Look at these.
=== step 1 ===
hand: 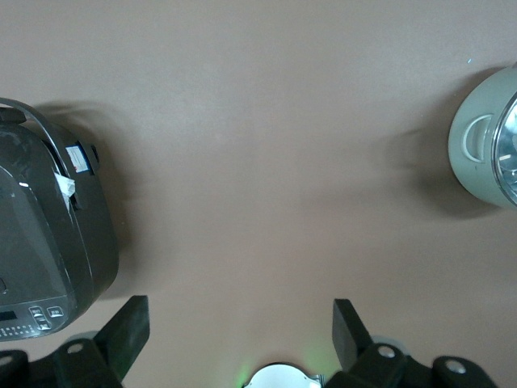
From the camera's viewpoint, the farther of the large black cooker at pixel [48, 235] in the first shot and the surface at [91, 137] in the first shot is the surface at [91, 137] in the first shot.
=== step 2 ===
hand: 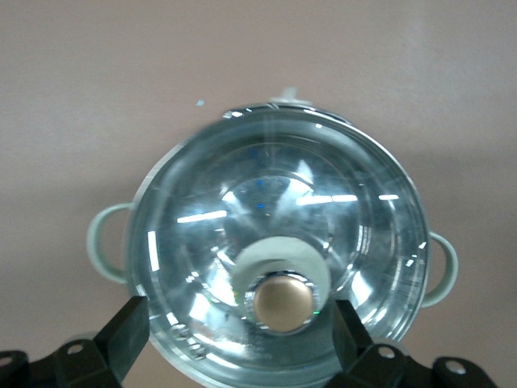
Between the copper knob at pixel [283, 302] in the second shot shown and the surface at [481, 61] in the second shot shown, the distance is 0.360 meters.
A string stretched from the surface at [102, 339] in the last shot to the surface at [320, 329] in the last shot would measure 0.219 meters.
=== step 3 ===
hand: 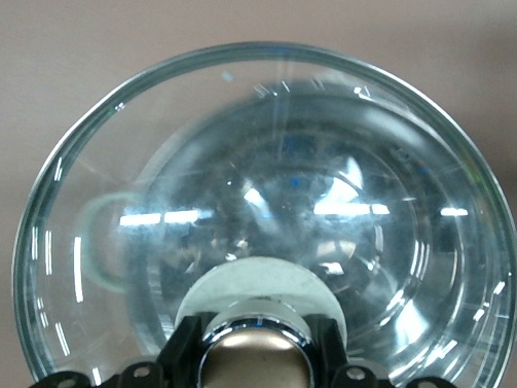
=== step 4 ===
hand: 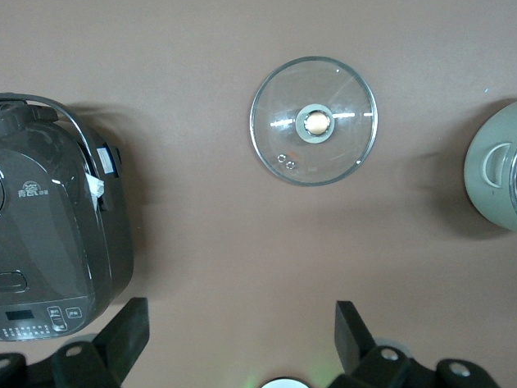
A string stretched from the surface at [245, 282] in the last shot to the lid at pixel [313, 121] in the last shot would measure 0.356 meters.
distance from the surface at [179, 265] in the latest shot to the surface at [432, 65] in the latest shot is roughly 0.629 meters
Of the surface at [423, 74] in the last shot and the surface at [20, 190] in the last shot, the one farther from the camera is the surface at [423, 74] in the last shot.
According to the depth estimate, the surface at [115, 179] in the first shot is 0.623 meters from the camera.
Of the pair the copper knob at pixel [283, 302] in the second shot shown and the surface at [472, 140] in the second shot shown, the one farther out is the surface at [472, 140] in the second shot shown.
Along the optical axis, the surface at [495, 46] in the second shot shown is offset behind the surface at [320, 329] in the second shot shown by 0.061 meters.
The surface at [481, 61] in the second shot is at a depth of 0.352 meters.
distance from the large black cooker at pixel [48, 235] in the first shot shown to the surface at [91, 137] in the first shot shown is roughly 0.234 meters
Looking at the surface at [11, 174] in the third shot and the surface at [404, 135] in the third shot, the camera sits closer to the surface at [404, 135] in the third shot.
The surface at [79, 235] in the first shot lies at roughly 0.493 meters from the camera.
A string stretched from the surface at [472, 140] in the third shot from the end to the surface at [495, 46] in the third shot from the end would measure 0.104 meters.
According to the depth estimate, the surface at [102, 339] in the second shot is 0.115 meters from the camera.
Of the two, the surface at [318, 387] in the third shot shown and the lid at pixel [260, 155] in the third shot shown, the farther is the lid at pixel [260, 155] in the third shot shown.
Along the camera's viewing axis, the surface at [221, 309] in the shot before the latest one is 0.161 meters out.
